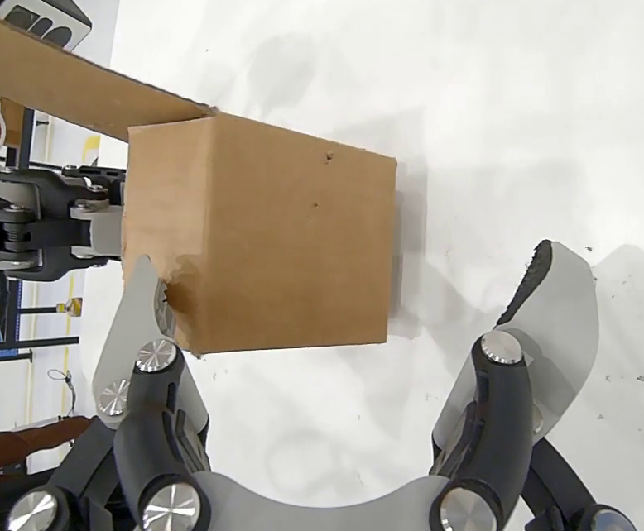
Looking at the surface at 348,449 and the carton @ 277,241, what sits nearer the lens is the carton @ 277,241.
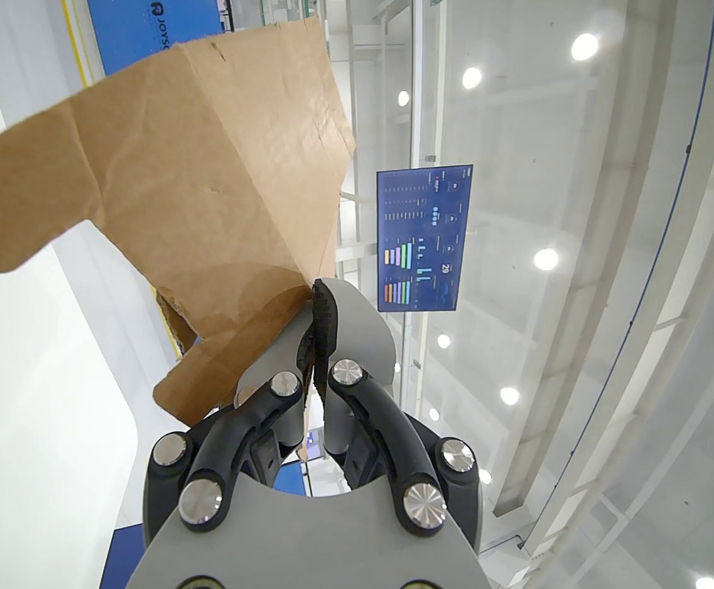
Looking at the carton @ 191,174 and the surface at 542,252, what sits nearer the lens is the carton @ 191,174.
